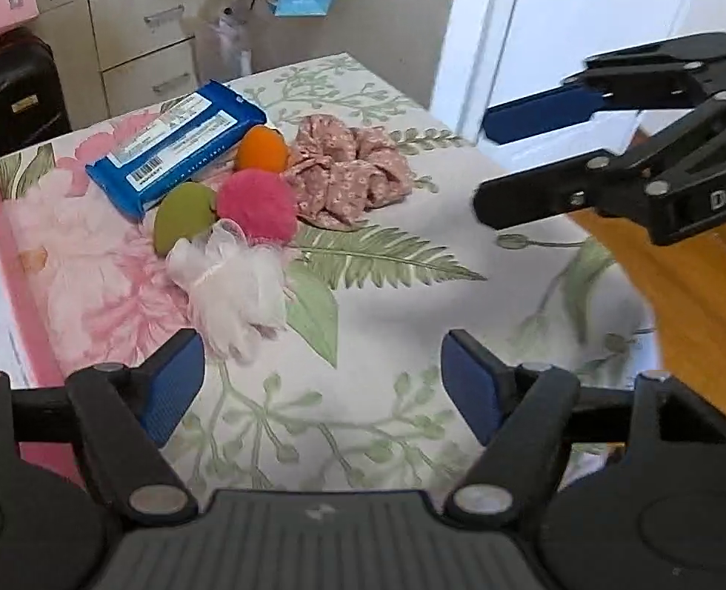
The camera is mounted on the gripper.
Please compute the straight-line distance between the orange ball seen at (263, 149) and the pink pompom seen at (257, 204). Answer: 5.7 centimeters
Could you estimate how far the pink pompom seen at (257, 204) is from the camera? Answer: 34.9 centimeters
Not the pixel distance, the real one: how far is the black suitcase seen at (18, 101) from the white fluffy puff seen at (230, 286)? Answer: 70.2 centimeters
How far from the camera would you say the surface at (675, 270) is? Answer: 136.4 centimeters
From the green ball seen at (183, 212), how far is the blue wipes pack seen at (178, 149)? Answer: 6.2 centimeters
